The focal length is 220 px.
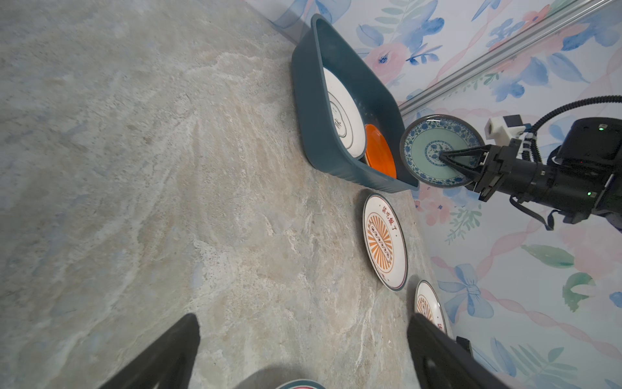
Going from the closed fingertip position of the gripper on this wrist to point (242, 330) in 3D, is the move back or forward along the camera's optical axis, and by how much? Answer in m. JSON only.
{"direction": "forward", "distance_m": 0.105}

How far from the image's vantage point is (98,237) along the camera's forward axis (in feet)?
0.481

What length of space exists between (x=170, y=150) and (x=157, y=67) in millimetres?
80

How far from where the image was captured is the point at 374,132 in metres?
0.519

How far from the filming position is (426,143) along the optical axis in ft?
1.401

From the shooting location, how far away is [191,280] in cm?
18.0

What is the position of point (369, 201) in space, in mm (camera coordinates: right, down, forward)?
(125, 4, 430)

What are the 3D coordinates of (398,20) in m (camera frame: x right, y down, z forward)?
(0.200, -0.361, 0.467)

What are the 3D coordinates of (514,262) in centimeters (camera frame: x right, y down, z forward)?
(55.7, 15.6, 57.9)

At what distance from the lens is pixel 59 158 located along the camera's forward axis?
0.144 m

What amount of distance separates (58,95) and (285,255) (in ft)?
0.739

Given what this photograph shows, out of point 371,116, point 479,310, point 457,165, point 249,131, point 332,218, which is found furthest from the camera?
point 479,310

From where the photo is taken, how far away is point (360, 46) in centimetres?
50.7

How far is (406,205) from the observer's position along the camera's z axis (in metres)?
0.633

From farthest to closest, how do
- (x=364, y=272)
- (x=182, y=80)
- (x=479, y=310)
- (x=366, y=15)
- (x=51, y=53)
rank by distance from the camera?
1. (x=479, y=310)
2. (x=366, y=15)
3. (x=364, y=272)
4. (x=182, y=80)
5. (x=51, y=53)

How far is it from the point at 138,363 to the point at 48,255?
0.123m

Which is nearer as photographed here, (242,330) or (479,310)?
(242,330)

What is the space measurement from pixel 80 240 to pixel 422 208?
808 millimetres

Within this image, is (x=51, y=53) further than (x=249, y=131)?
No

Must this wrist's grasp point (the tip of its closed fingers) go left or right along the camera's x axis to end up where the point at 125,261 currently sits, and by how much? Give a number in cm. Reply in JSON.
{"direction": "left", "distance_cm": 12.7}

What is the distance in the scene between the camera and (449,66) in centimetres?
63.6

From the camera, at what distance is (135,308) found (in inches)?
5.92

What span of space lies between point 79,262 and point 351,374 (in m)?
0.306

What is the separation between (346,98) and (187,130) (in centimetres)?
34.2

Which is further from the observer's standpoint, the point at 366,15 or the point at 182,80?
the point at 366,15

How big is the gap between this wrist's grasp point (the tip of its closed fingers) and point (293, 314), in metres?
0.165

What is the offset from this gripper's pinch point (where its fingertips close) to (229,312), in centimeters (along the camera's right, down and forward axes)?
(-6.8, 4.4, 10.1)
